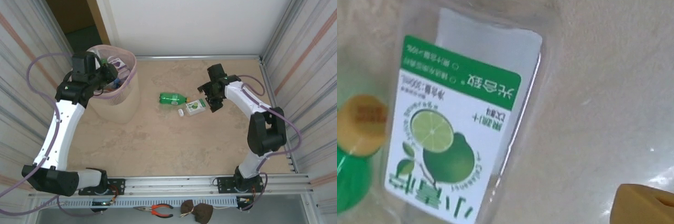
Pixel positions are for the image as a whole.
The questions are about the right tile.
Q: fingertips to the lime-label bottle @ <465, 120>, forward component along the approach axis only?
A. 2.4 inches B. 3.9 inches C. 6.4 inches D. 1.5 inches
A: A
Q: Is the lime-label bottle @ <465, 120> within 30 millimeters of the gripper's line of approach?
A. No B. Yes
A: B
